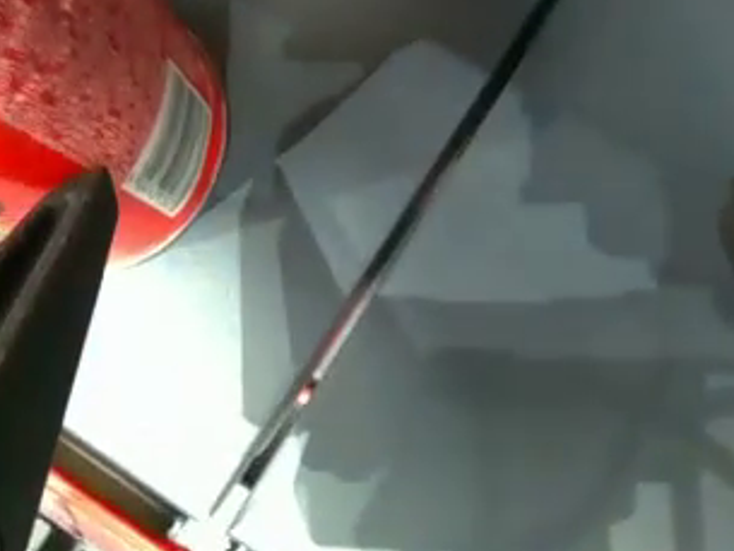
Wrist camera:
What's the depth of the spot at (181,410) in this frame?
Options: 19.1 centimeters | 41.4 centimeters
19.1 centimeters

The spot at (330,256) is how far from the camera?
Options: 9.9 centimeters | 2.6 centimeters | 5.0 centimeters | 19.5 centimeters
19.5 centimeters

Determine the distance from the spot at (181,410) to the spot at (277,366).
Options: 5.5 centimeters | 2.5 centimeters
2.5 centimeters

